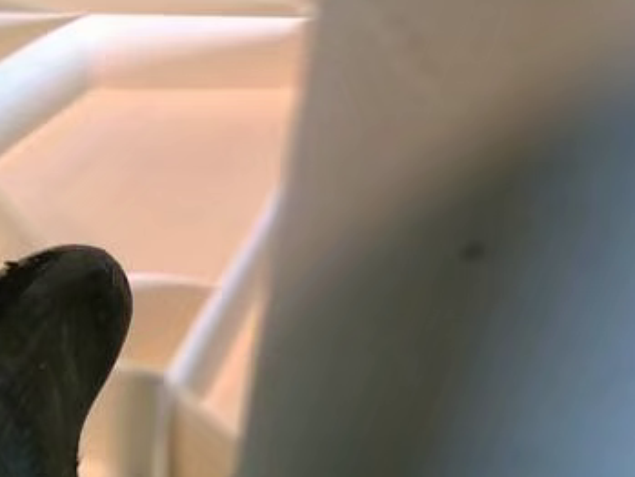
1. Find the distance between pixel column 20, row 131 and the camera. Give it in centimetres. Roughly is fine.
Its depth is about 24 cm.
2. Any idea how far pixel column 135, row 148 is from pixel column 497, row 62, in centimetres? Roughly is fine.
21 cm
3. Is pixel column 599, row 37 more distant from the camera than 2 cm?
yes
4. Of pixel column 135, row 148 and pixel column 497, row 62, is the latter farther from the camera?
no
5. What's the z-distance of pixel column 59, row 284 from the camera, in centimetres? Roughly is fine.
8 cm or so.
